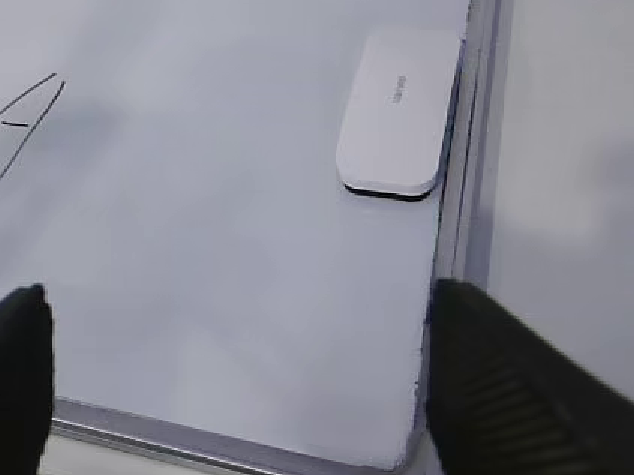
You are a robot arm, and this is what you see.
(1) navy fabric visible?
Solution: No.
